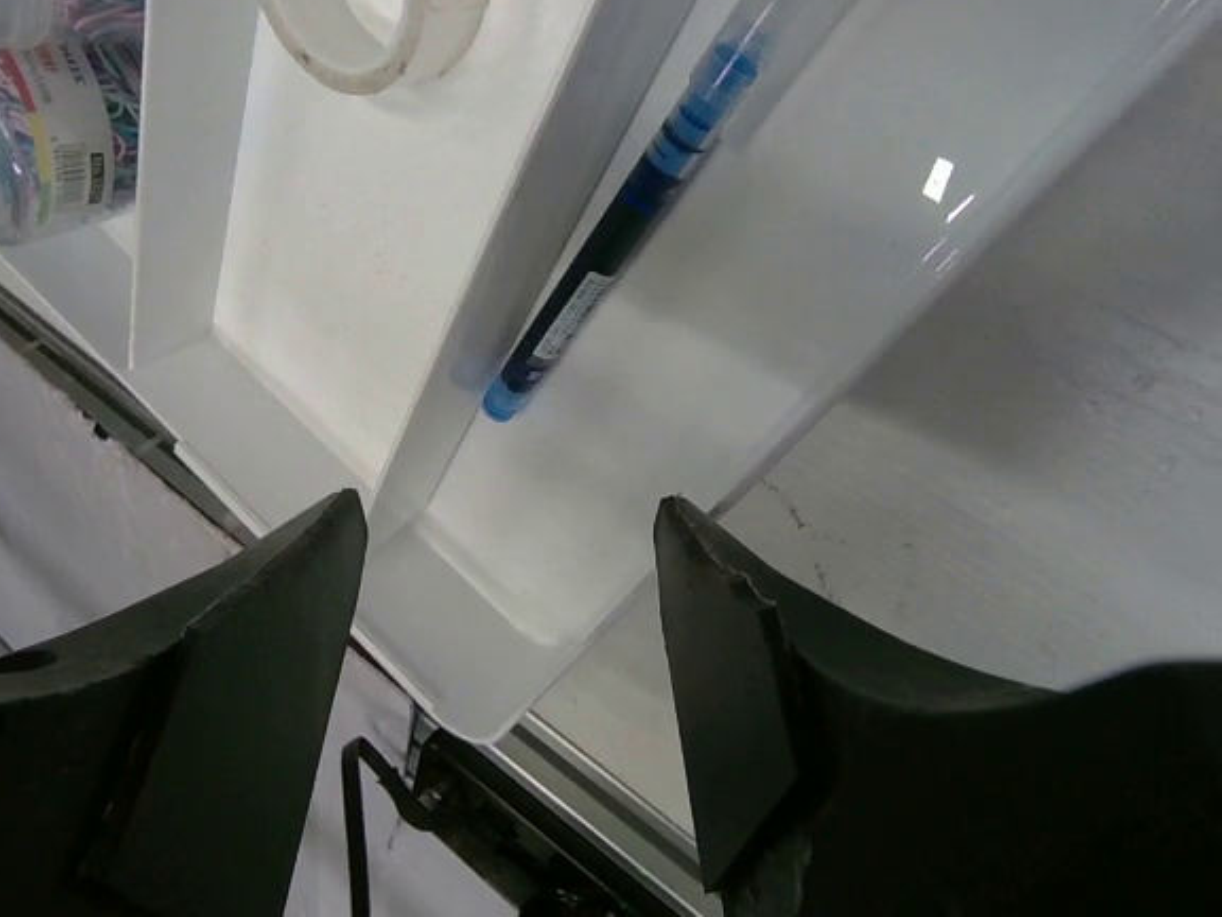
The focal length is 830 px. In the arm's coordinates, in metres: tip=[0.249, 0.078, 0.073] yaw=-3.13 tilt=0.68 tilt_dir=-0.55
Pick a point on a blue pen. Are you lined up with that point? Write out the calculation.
Blue pen: pixel (607, 260)
Spot straight below the gripper: (663, 381)
Offset right in the image ≈ -0.012 m
Offset up in the image ≈ 0.029 m
Image right, in the arm's axes = (cos(yaw), sin(yaw)) = (cos(-3.13), sin(-3.13)) = (-1.000, -0.012)
Image up, in the arm's axes = (-sin(yaw), cos(yaw)) = (0.012, -1.000)
Move = offset right × image right + offset up × image up = -0.012 × (-1.000, -0.012) + 0.029 × (0.012, -1.000) = (0.012, -0.029) m
Goal = tip + move = (0.249, 0.078) + (0.012, -0.029) = (0.261, 0.049) m
Length of the move = √(0.012² + (-0.029)²) = 0.031 m
Lined up (within 0.02 m)? 0.031 ≥ 0.02, so no
